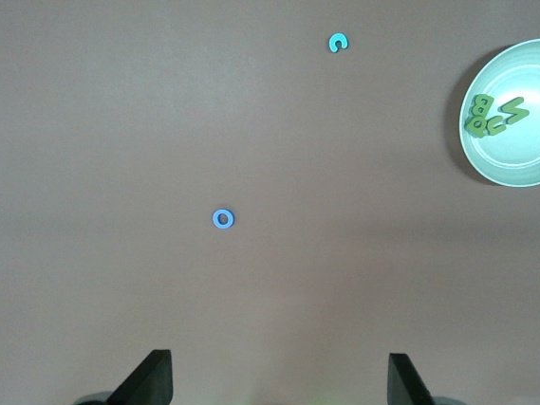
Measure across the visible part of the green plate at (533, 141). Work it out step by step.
Real size ≈ 19.9 cm
Opposite edges: (531, 40), (531, 186)
Apparent size = 186 − 40 = 146 px
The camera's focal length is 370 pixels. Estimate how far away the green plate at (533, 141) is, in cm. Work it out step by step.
Depth = focal length × real size / apparent size = 370 × 19.9 / 146 = 50.4 cm
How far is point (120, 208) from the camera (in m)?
0.595
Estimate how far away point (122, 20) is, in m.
0.513
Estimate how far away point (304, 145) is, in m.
0.557
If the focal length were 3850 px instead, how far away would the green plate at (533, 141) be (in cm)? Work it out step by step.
Depth = focal length × real size / apparent size = 3850 × 19.9 / 146 = 524.8 cm
